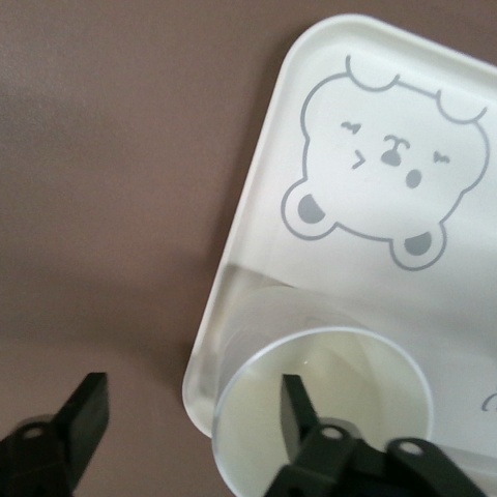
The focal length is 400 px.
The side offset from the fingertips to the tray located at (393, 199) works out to 10.1cm right.
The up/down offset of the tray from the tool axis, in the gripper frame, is 8.6cm up.
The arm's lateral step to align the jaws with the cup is 7.8cm right.
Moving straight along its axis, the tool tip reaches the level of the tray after 5.1cm.
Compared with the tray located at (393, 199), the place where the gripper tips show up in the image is lower.
